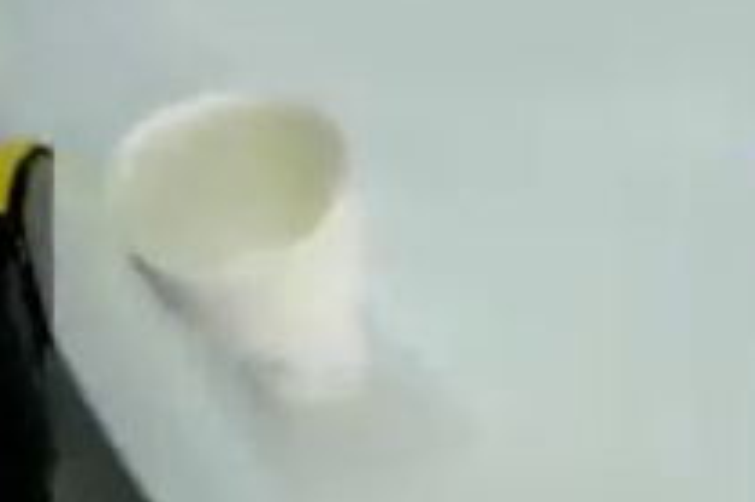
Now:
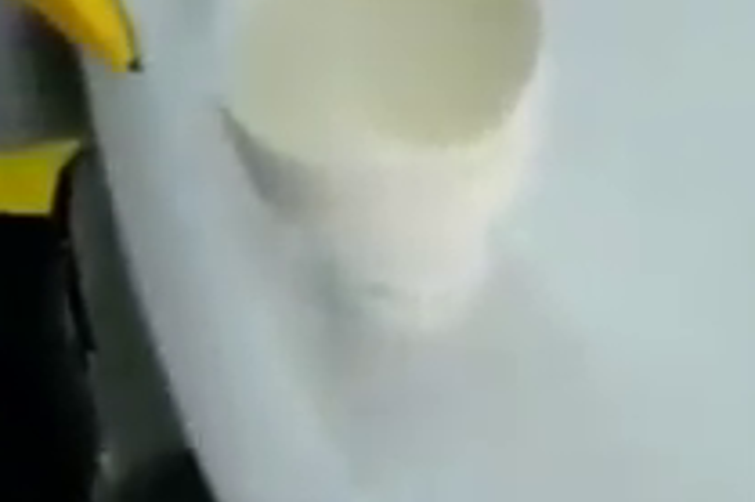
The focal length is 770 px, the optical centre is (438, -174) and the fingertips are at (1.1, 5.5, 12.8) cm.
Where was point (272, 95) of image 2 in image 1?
[162, 232]
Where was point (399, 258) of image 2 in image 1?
[287, 341]
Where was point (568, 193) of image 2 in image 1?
[425, 277]
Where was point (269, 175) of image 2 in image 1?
[171, 292]
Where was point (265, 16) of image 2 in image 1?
[144, 173]
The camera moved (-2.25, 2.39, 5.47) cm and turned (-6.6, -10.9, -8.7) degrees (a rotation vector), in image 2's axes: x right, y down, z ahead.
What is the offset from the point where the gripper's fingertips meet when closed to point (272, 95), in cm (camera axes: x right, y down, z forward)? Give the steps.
In image 1: (162, 232)
Lens distortion: too large to triangulate
Depth by eye ~ 15.0 cm
Right of the camera ~ -3.4 cm
Down from the camera ~ 5.6 cm
Offset = (right, down, depth) - fingertips = (-3.4, 5.6, 15.0) - (1.1, 5.5, 12.8) = (-4.5, 0.1, 2.2) cm
Is that point where the fingertips would close? no
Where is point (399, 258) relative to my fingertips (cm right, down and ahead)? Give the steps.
In image 1: (287, 341)
Lens distortion: too large to triangulate
Depth by eye ~ 15.2 cm
Right of the camera ~ -0.9 cm
Down from the camera ~ 9.6 cm
Offset = (right, down, depth) - fingertips = (-0.9, 9.6, 15.2) - (1.1, 5.5, 12.8) = (-2.0, 4.1, 2.4) cm
Is that point where the fingertips would close? no
